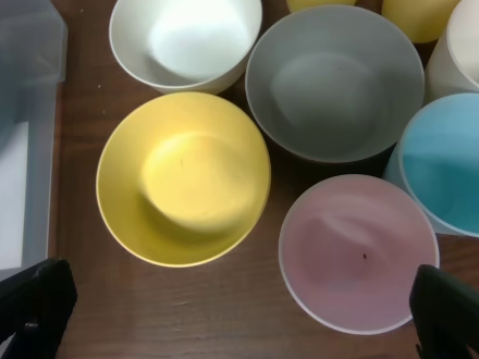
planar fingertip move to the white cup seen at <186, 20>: Left: 4.7 cm, then up: 5.5 cm
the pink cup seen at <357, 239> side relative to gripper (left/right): Right
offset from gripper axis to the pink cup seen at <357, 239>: Right: 8.4 cm, then down: 8.2 cm
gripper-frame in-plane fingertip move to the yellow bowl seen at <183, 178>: Left: 4.4 cm, then down: 5.7 cm
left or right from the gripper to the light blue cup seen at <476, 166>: Right
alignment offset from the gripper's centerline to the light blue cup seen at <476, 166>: Right: 15.7 cm, then down: 2.8 cm
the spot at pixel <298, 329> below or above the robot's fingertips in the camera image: Below
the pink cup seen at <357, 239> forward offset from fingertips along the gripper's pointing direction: 13.2 cm
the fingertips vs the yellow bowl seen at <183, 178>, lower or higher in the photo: Lower
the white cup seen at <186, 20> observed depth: 31.6 cm
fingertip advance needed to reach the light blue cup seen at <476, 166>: 13.8 cm
